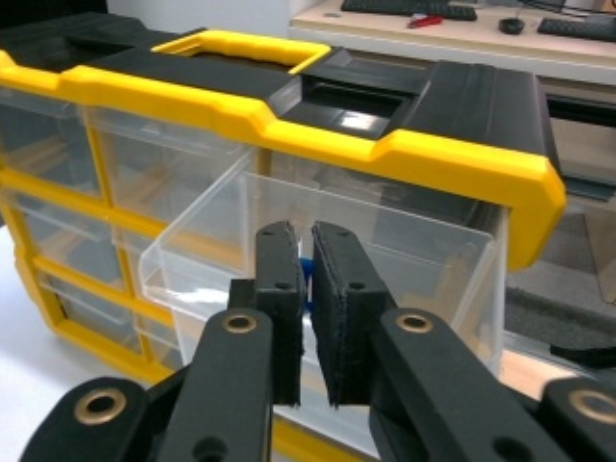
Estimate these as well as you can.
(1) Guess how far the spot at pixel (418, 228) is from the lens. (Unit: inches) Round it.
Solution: 7 inches
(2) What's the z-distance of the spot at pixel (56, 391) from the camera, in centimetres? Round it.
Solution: 40 centimetres
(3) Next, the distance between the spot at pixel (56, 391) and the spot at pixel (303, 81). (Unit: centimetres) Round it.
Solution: 39 centimetres
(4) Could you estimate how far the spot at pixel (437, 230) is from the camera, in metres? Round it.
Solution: 0.18 metres
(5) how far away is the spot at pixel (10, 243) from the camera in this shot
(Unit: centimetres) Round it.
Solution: 57 centimetres
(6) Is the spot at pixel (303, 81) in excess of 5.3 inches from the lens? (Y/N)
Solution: Y
